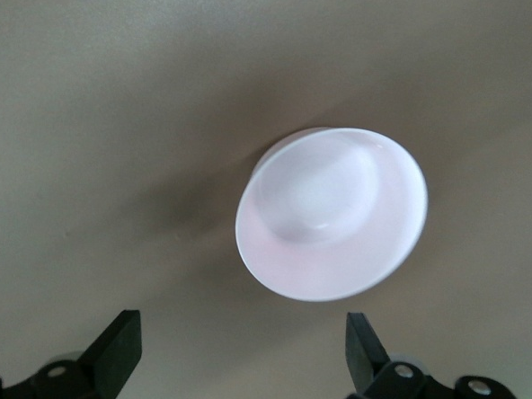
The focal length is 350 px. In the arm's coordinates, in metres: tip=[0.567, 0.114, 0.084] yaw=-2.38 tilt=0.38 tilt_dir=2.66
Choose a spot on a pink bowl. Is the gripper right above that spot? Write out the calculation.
Pink bowl: pixel (331, 212)
Going straight down, the gripper lands at: (236, 237)
Gap right in the picture ≈ 0.073 m
Gap up in the picture ≈ -0.006 m, ignoring height (the point only appears above the landing spot because of the viewpoint)
Picture right, in the arm's axes = (cos(yaw), sin(yaw)) = (cos(-2.38), sin(-2.38)) = (-0.724, -0.690)
Picture up, in the arm's axes = (-sin(yaw), cos(yaw)) = (0.690, -0.724)
Move = gap right · picture right + gap up · picture up = 0.073 · (-0.724, -0.690) + (-0.006) · (0.690, -0.724) = (-0.057, -0.046) m
New position = tip + move = (0.567, 0.114) + (-0.057, -0.046) = (0.510, 0.068) m
Length of the move = √((-0.057)² + (-0.046)²) = 0.073 m
Lined up (within 0.02 m)? 0.073 ≥ 0.02, so no
